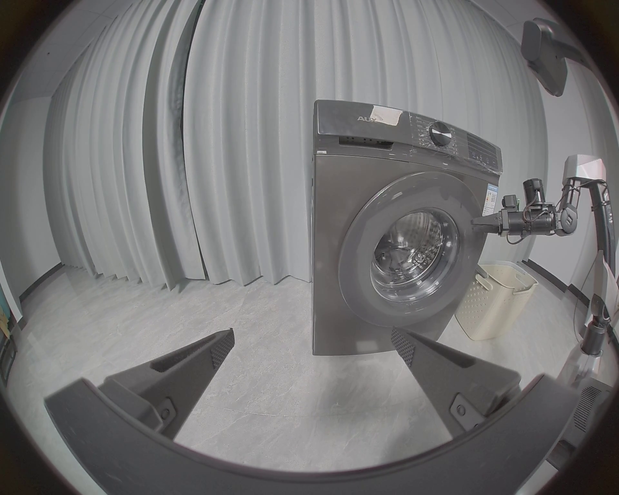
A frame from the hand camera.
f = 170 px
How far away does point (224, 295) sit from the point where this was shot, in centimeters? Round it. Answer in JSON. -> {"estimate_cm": 98}
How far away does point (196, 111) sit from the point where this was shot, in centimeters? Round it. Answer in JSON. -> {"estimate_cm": 64}
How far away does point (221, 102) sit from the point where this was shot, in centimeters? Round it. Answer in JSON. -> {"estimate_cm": 62}
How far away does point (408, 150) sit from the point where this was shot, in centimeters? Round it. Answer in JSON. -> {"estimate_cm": 31}
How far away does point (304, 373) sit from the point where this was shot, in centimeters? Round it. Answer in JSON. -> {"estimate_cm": 56}
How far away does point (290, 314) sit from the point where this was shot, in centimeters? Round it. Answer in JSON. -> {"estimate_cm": 86}
